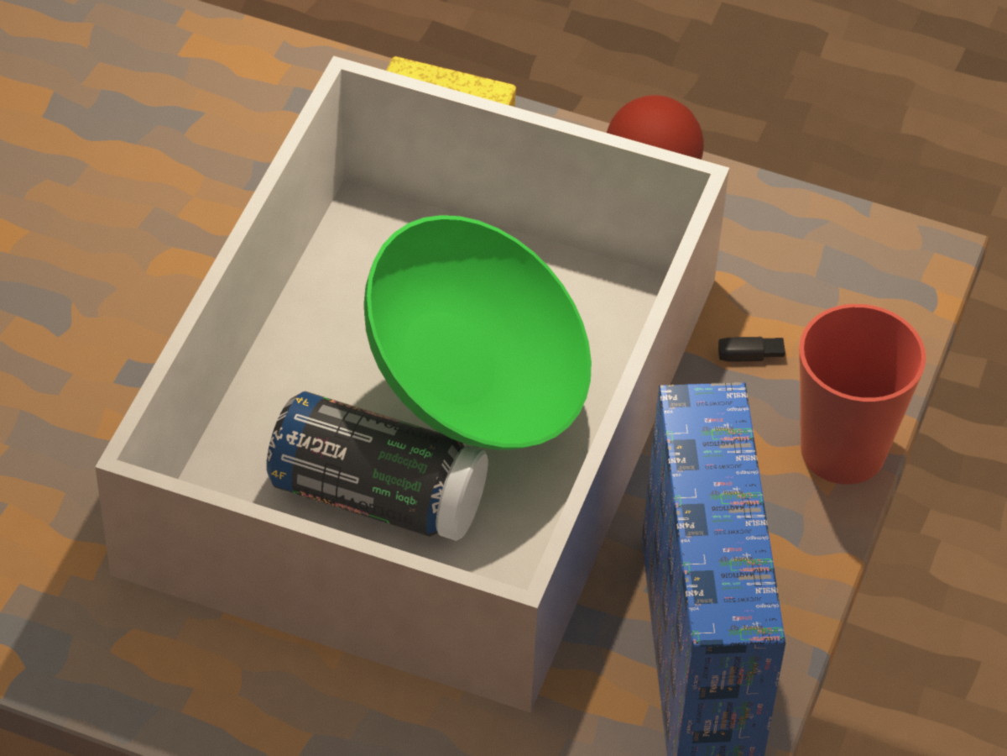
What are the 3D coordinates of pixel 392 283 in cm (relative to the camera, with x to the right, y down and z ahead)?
(-7.6, -6.5, 193.4)

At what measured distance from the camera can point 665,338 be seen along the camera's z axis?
1.93 m

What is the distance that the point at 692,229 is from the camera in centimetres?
194.4

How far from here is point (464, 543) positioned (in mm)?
1915

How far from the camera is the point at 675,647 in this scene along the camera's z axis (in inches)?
68.95

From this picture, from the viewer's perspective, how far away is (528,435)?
1921mm

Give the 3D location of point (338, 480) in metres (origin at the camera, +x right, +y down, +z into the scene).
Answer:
(-0.110, 0.069, 1.884)

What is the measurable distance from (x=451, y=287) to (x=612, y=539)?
0.21m

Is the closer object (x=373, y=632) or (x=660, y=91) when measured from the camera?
(x=373, y=632)

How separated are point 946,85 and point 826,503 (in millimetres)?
1434

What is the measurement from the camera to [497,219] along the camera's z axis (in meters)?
2.10

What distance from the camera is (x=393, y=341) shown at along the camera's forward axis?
1.93 meters

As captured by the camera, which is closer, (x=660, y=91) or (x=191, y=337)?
(x=191, y=337)

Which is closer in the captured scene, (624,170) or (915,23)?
(624,170)

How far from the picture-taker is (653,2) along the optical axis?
11.020ft

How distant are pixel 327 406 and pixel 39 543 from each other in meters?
0.22

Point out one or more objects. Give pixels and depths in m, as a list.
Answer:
- cup (858, 368): 1.958 m
- jar (376, 466): 1.876 m

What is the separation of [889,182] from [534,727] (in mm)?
1488
